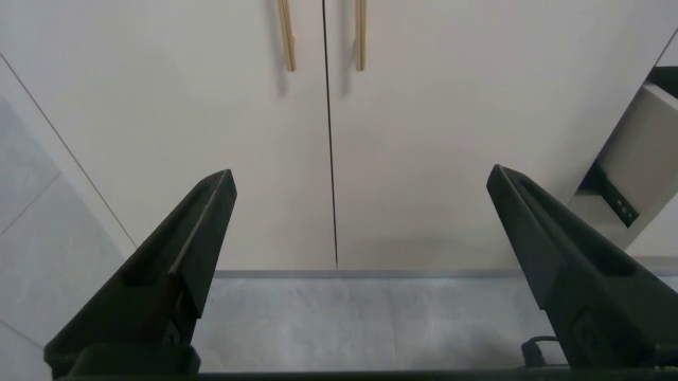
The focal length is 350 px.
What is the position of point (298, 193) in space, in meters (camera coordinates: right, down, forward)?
(-0.058, -0.002, 0.503)

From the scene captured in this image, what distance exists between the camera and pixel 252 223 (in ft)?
1.796

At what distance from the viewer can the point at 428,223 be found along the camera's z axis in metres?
0.551

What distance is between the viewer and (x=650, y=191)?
0.465m

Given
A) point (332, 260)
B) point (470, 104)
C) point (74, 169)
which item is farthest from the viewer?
point (332, 260)

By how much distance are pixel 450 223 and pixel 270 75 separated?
0.354m

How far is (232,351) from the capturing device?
65.2 centimetres

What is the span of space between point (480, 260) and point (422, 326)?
0.173m

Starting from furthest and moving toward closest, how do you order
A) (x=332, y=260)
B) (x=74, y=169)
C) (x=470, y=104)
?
1. (x=332, y=260)
2. (x=74, y=169)
3. (x=470, y=104)

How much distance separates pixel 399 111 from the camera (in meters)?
0.414

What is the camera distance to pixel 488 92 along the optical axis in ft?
1.309

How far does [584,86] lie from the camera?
15.62 inches

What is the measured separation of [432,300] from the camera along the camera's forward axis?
0.703m

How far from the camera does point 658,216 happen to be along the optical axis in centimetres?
48.5

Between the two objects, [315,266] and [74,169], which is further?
[315,266]

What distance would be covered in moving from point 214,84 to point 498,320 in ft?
2.136

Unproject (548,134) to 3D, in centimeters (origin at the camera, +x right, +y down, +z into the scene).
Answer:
(26.7, -7.6, 44.1)

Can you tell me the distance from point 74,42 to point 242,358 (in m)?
0.554

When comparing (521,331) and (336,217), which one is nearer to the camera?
(336,217)

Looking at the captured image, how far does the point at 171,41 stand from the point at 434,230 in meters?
0.445

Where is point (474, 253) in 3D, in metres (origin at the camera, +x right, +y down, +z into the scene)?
(0.237, 0.104, 0.609)

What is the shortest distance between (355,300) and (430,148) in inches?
15.11

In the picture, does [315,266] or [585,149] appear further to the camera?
[315,266]
